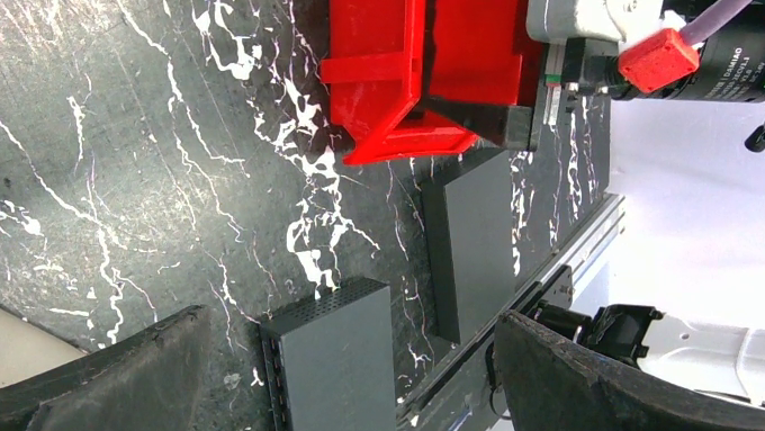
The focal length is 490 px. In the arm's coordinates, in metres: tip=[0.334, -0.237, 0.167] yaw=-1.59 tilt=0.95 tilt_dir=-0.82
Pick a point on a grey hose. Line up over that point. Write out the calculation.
Grey hose: pixel (712, 19)
Where the gripper would land: (146, 238)
Error right in the picture: about 0.116 m
Error up in the picture: about 0.092 m
Picture right, in the arm's axes = (cos(yaw), sin(yaw)) = (cos(-1.59), sin(-1.59)) = (-0.019, -1.000)
Picture up, in the arm's axes = (-sin(yaw), cos(yaw)) = (1.000, -0.019)
Move = error right * picture right + error up * picture up = 0.116 * (-0.019, -1.000) + 0.092 * (1.000, -0.019) = (0.090, -0.118) m
Goal = tip + move = (0.334, -0.237) + (0.090, -0.118) = (0.424, -0.355) m
Distance to move = sqrt(0.090^2 + (-0.118)^2) = 0.148 m
Lined up before moving (within 0.02 m)? 0.148 >= 0.02, so no
